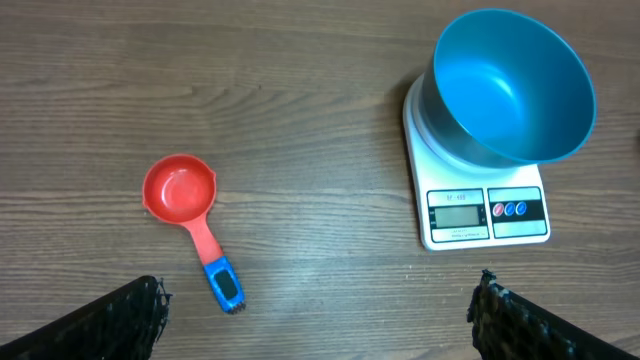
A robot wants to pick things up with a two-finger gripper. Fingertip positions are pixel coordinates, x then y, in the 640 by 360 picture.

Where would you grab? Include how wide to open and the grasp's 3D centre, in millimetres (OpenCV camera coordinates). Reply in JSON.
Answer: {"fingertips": [[184, 250], [224, 222]], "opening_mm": 44, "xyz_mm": [-111, 53, 309]}

